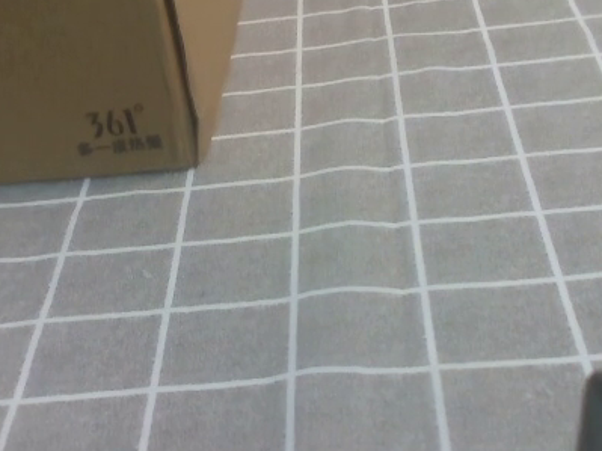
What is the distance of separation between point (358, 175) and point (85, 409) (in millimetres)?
154

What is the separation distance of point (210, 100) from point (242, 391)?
167 millimetres

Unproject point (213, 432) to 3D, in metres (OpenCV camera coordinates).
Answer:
(-0.028, 0.066, 0.288)

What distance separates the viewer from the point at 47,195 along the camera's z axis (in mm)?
406

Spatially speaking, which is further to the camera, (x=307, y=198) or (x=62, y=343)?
(x=307, y=198)

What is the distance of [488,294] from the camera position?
0.324m

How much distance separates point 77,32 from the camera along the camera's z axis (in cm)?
36.4

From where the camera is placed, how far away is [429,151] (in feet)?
1.306

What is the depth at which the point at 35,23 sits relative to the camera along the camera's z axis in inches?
14.26

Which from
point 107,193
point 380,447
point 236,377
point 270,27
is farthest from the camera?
point 270,27

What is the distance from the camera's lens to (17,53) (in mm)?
371

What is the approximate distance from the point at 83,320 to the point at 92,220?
0.062 m

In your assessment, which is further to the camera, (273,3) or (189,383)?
(273,3)

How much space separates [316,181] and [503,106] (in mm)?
97

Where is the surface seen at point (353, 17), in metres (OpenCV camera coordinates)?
(0.029, -0.115, 0.507)

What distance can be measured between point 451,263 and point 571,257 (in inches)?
1.69

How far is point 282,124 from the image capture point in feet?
1.407

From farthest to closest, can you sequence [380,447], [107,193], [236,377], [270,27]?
[270,27], [107,193], [236,377], [380,447]

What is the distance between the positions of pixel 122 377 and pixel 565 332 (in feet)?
0.497

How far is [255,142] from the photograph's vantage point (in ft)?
1.377

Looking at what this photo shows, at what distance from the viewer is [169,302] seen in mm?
340

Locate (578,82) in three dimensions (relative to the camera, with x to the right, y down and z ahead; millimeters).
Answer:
(129, -66, 429)
